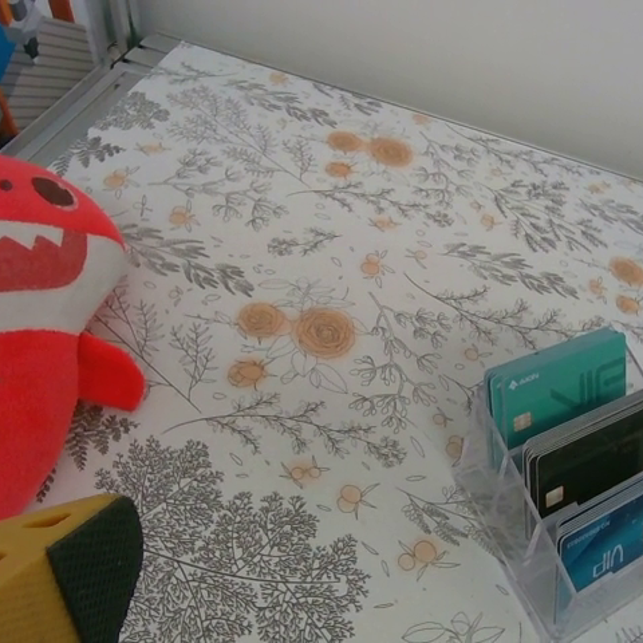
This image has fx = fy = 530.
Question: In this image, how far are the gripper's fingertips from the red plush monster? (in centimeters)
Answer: 22.9 cm

